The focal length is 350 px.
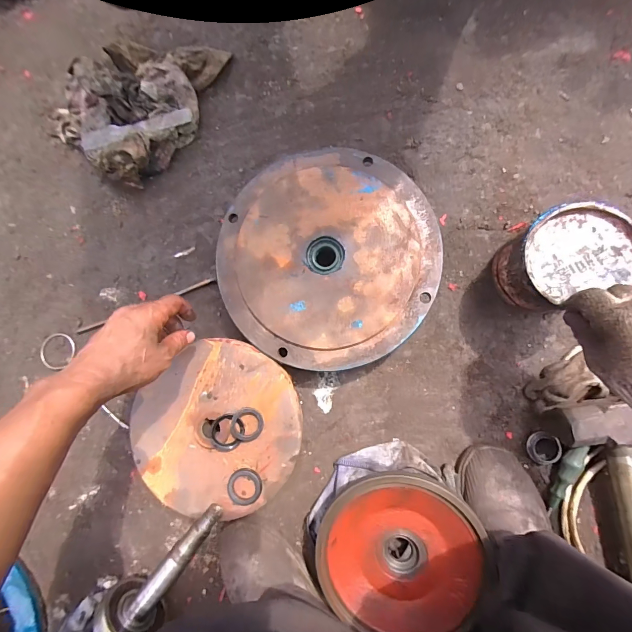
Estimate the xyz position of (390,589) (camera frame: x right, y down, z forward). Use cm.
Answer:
(9.5, 34.6, 43.6)

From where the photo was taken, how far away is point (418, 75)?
52.8cm

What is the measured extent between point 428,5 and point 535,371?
57.5 cm

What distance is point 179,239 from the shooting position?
550 millimetres

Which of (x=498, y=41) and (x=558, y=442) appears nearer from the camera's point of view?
(x=558, y=442)

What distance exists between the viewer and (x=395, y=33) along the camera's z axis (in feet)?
1.755

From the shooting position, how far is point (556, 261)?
39.5 cm

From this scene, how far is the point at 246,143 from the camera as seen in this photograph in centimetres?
55.6

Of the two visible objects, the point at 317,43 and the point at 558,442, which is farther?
the point at 317,43

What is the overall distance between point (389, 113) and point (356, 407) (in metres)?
0.450

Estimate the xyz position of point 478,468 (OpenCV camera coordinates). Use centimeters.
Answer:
(21.3, 20.0, 45.3)

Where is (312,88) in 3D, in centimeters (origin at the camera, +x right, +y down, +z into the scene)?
(-0.5, -36.0, 54.6)

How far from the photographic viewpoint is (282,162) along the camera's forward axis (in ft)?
1.580

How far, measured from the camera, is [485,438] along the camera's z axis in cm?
48.0

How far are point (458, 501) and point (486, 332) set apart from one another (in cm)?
22.3

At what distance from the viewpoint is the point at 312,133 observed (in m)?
0.540

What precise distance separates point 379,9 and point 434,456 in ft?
2.238

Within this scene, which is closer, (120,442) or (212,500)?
(212,500)

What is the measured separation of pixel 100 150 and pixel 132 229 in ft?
0.387

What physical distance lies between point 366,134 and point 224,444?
0.497 meters

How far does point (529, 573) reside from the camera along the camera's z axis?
1.149 ft
